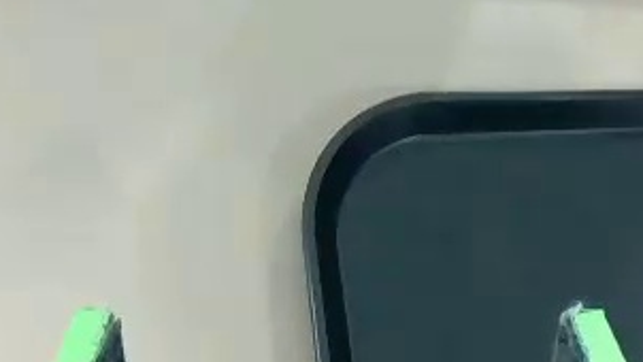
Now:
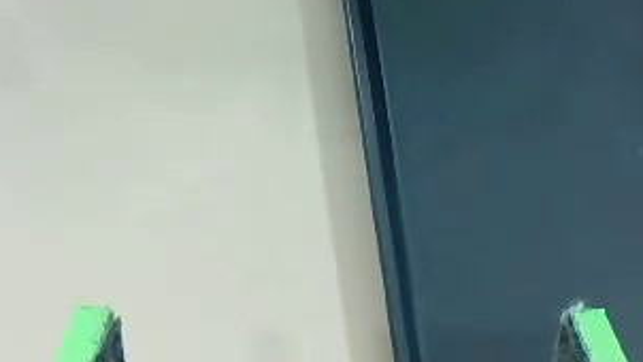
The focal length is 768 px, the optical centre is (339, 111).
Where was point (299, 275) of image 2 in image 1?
out of view
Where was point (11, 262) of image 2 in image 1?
out of view
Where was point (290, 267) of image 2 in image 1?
out of view
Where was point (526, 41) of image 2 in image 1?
out of view
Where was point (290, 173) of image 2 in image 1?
out of view
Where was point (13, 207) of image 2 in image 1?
out of view
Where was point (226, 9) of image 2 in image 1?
out of view
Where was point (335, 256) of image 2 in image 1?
out of view
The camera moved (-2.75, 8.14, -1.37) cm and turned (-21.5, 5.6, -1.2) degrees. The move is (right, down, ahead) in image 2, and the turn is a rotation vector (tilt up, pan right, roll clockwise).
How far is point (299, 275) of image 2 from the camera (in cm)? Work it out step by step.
In image 1: out of view, so can't triangulate
Depth ≈ 27.2 cm
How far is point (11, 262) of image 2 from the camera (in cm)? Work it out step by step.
In image 1: out of view, so can't triangulate
Depth ≈ 24.5 cm
